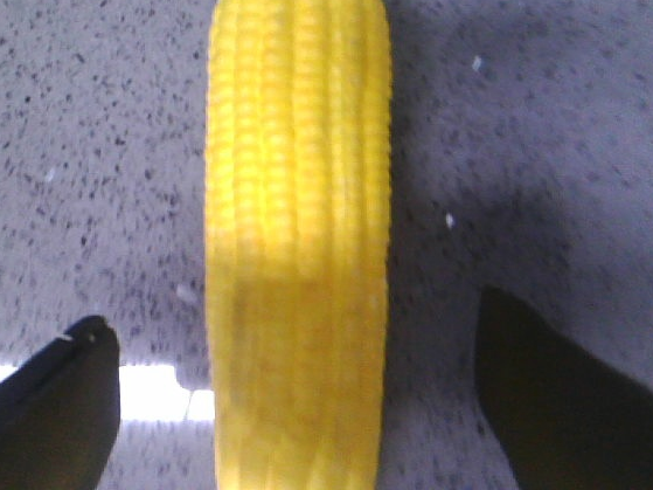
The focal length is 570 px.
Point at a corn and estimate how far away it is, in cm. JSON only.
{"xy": [298, 185], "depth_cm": 14.0}
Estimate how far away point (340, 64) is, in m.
0.14
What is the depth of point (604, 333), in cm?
18.0
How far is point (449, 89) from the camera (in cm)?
18.7
